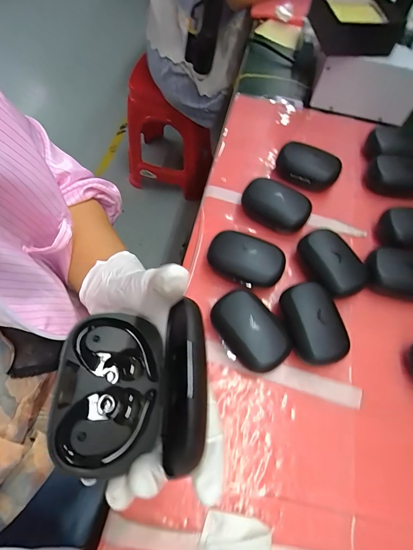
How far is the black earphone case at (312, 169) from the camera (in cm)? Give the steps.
Edges: (278, 153), (337, 178)
Physical size: about 8.9 cm
Apparent size = sqrt((337 - 278)^2 + (178 - 153)^2) = 64 px
Focal length: about 300 px
Depth = focal length * physical size / apparent size = 300 * 8.9 / 64 = 41.7 cm
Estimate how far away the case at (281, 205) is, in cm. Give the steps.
Edges: (244, 190), (306, 221)
Physical size: about 8.9 cm
Apparent size = sqrt((306 - 244)^2 + (221 - 190)^2) = 69 px
Depth = focal length * physical size / apparent size = 300 * 8.9 / 69 = 38.7 cm
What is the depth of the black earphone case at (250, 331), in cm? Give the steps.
Edges: (222, 296), (278, 366)
Physical size: about 9.0 cm
Apparent size = sqrt((278 - 222)^2 + (366 - 296)^2) = 90 px
Depth = focal length * physical size / apparent size = 300 * 9.0 / 90 = 30.0 cm
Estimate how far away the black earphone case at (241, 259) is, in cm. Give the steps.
Edges: (208, 247), (283, 272)
Physical size: about 9.0 cm
Apparent size = sqrt((283 - 208)^2 + (272 - 247)^2) = 79 px
Depth = focal length * physical size / apparent size = 300 * 9.0 / 79 = 34.2 cm
